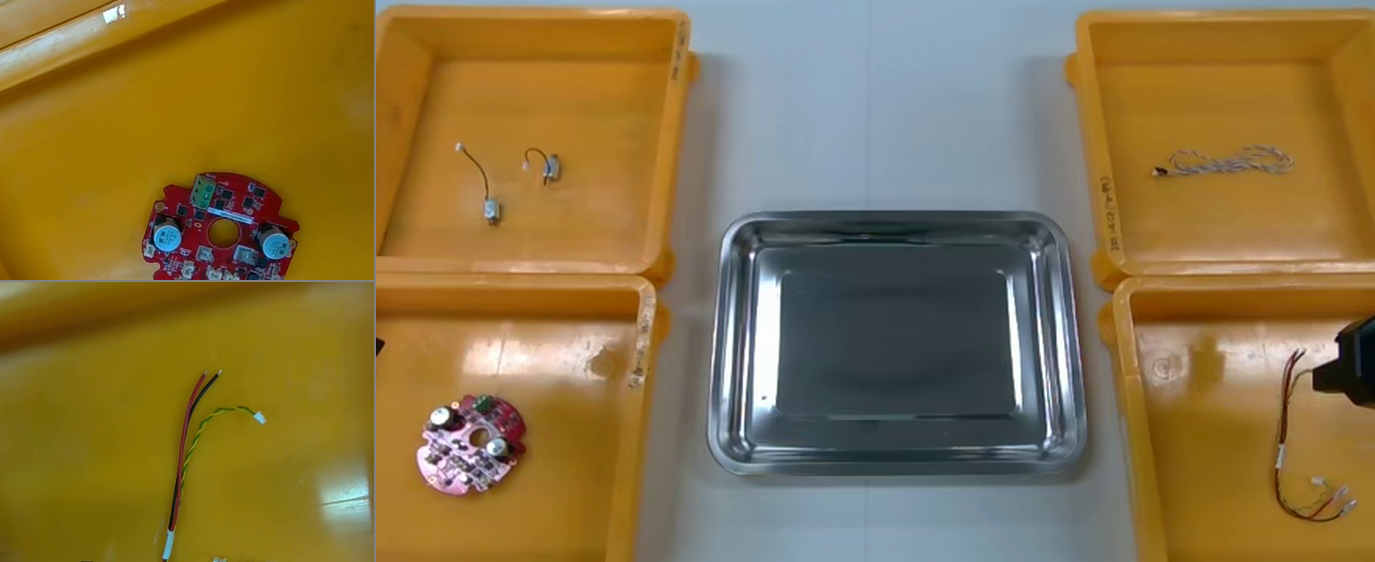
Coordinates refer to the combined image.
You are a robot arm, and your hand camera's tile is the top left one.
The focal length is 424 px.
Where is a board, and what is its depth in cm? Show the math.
Position in the image: (221, 244)
Opposite edges: (150, 219), (288, 265)
Size in pixels = √((288 − 150)² + (265 − 219)²) = 145 px
Actual size ≈ 9.0 cm
Depth = focal length × actual size / size in pixels = 424 × 9.0 / 145 = 26.3 cm
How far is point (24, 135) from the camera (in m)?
0.250
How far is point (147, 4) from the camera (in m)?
0.161
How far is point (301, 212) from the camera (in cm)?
25.7
